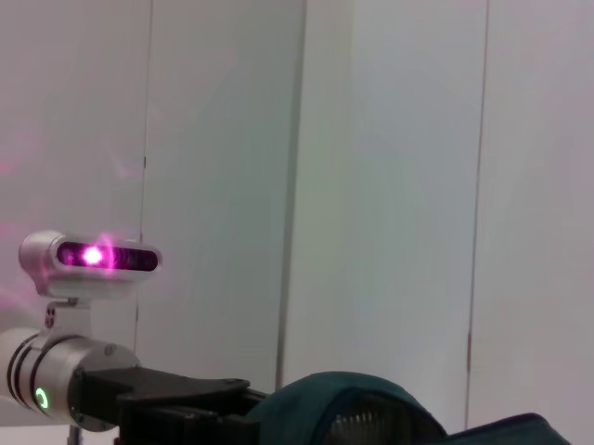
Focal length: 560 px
Is the spot at (214,142) out past 210 cm from the camera? no
What's the range from the camera to the spot at (336,362)? In centimeters, please. ~114.0 cm
If you measured from the camera, would the spot at (473,263) or the spot at (137,42) be closer? the spot at (473,263)
68 cm — is the spot at (411,101) closer than that to the camera? no
Quick one: depth of the spot at (500,313)? In centimeters, please. ~65.7 cm
does the camera sit more than 26 cm from the spot at (577,375) yes
In the actual world, the spot at (411,101) is how far from the spot at (500,313)? In centimeters, please. ~35.3 cm
